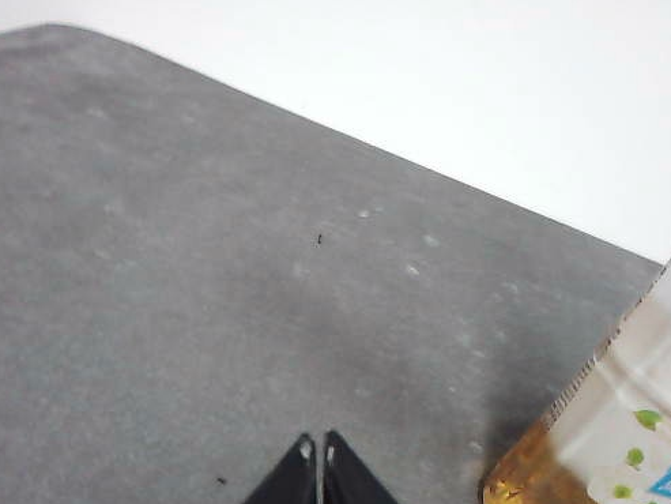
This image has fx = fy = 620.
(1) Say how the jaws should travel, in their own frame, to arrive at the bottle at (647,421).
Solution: Right: 4.7 inches, down: 1.9 inches, forward: 3.7 inches.
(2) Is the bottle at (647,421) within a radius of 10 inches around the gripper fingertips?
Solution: Yes.
